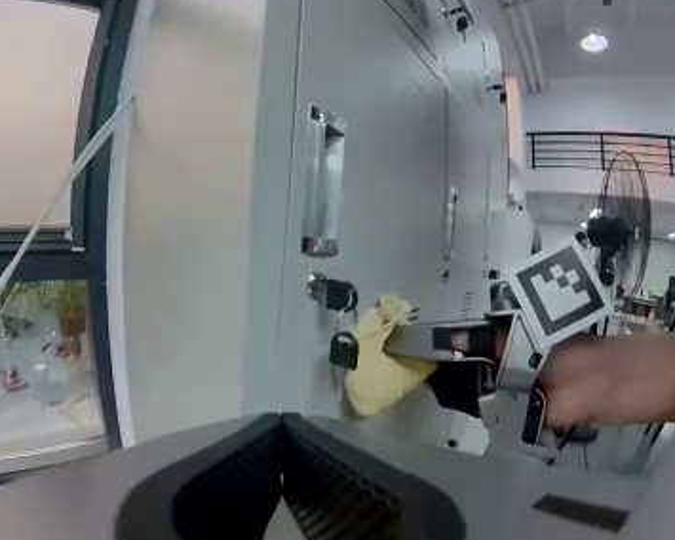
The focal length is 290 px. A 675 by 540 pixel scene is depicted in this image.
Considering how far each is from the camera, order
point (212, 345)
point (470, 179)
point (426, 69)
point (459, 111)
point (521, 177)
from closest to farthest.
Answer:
point (212, 345) → point (426, 69) → point (459, 111) → point (470, 179) → point (521, 177)

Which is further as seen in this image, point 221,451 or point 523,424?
point 523,424

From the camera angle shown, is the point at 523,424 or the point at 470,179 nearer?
the point at 523,424

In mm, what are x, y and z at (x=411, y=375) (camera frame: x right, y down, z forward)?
(69, 95, 256)

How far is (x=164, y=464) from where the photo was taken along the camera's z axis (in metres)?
0.059

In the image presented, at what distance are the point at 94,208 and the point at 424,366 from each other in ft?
2.536

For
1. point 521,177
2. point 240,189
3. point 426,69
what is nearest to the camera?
point 240,189

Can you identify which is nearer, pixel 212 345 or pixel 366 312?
pixel 212 345

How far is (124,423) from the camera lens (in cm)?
59.0

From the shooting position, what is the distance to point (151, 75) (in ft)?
1.050

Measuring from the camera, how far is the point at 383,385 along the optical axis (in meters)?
0.240

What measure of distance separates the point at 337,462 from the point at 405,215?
0.917 feet

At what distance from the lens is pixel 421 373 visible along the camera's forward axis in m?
0.261

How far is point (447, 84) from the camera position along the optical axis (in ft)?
1.321

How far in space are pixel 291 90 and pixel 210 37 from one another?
117 millimetres

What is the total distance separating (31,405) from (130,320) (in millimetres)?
1092

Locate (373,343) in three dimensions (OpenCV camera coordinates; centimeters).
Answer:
(3.3, 6.5, 25.4)

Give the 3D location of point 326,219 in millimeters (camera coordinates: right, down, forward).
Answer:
(-8, -38, 214)

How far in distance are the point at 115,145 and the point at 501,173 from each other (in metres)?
1.005

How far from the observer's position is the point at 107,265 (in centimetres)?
58.3

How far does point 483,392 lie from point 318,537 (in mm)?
229

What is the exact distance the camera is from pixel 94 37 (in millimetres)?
499

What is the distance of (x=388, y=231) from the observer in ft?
0.958
